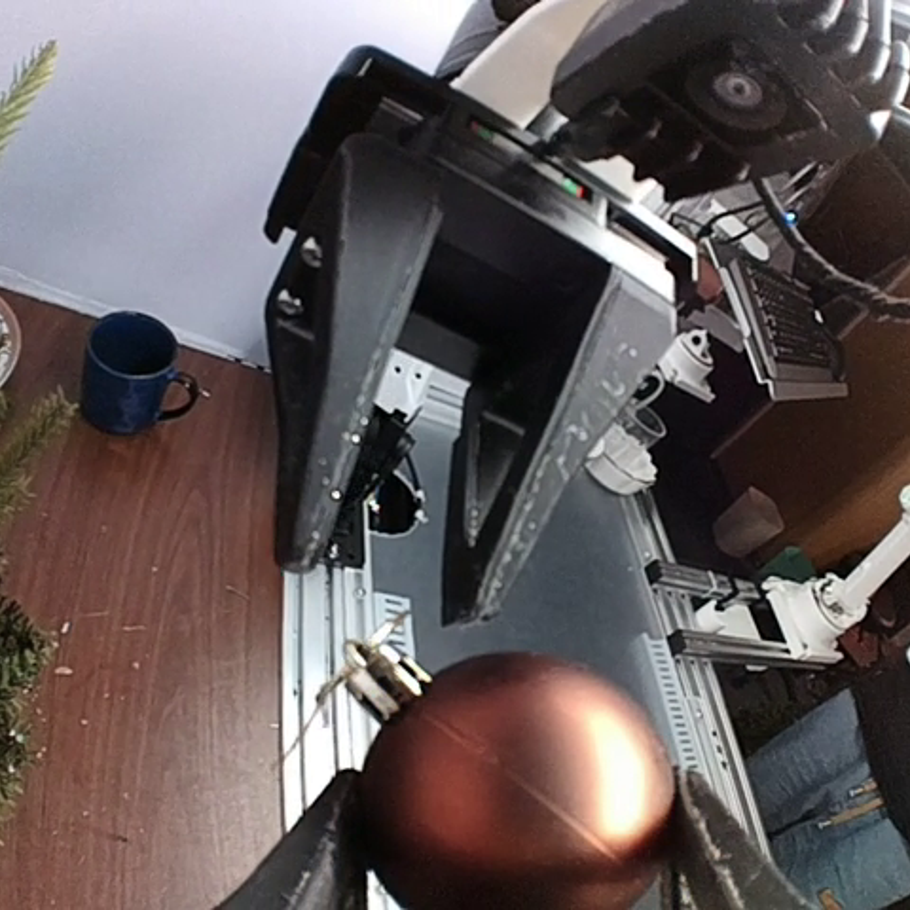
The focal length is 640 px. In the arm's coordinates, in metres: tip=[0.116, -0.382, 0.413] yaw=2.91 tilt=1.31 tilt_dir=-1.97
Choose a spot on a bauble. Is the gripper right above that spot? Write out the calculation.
Bauble: at (518, 782)
Going straight down, the gripper lands at: (515, 805)
Offset right in the picture ~ -0.013 m
Offset up in the picture ~ -0.006 m (measured parallel to the ground, though from here the point appears above the landing spot)
Picture right, in the arm's axes = (cos(yaw), sin(yaw)) = (cos(2.91), sin(2.91)) = (-0.973, 0.230)
Picture up, in the arm's axes = (-sin(yaw), cos(yaw)) = (-0.230, -0.973)
Move = offset right * picture right + offset up * picture up = -0.013 * (-0.973, 0.230) + (-0.006) * (-0.230, -0.973) = (0.014, 0.003) m
Goal = tip + move = (0.116, -0.382) + (0.014, 0.003) = (0.130, -0.379) m
Length of the move = sqrt(0.014**2 + 0.003**2) = 0.014 m
Lined up (within 0.02 m)? 0.014 < 0.02, so yes
